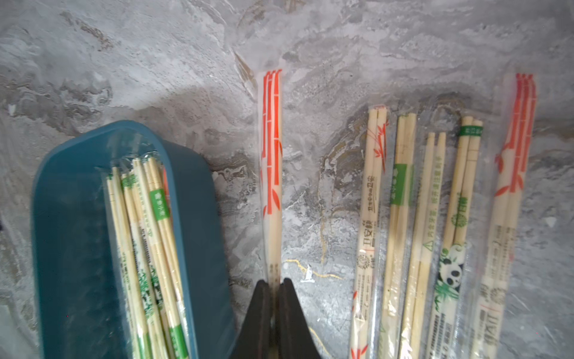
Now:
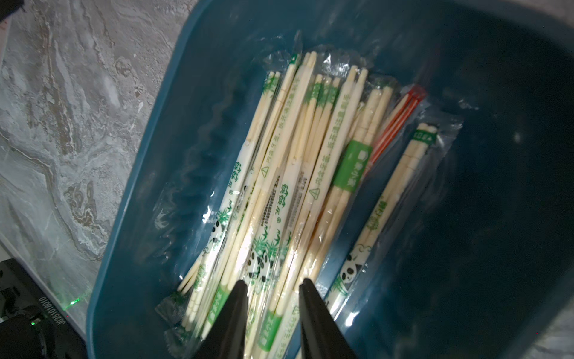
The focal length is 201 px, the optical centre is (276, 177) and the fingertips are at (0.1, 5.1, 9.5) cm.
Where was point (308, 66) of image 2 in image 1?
[114, 175]
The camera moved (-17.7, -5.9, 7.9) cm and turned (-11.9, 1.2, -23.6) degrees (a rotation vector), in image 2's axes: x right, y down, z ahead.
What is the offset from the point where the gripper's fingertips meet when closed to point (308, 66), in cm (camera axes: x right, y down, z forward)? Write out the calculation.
Same point in image 1: (114, 175)
Lens distortion: small
Without the rotation = (114, 175) rotated by (11.9, -1.2, 23.6) degrees = (121, 62)
Disparity in x = 121 − 308 = -187 px
Pixels from centre = 121 − 276 = -155 px
Depth = (focal length × move right − pixels from centre × move ahead) / disparity = (201 × (-17.7) − (-155) × 7.9) / (-187) = (-3557.7 − (-1224.5)) / (-187) = -2333.2 / (-187) = 12.5 cm
Right of the camera ≈ 2.0 cm
Down from the camera ≈ -6.4 cm
From the fingertips = (right, down, depth) − fingertips = (2.0, -6.4, 12.5) − (0.1, 5.1, 9.5) = (1.9, -11.5, 3.0) cm
Is that point where the fingertips would close? no
